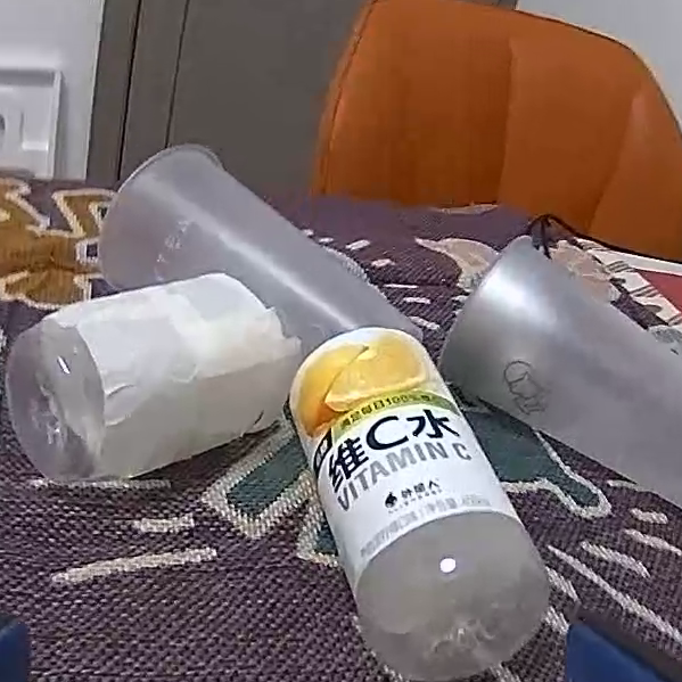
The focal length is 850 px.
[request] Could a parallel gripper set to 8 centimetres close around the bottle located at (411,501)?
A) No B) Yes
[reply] B)
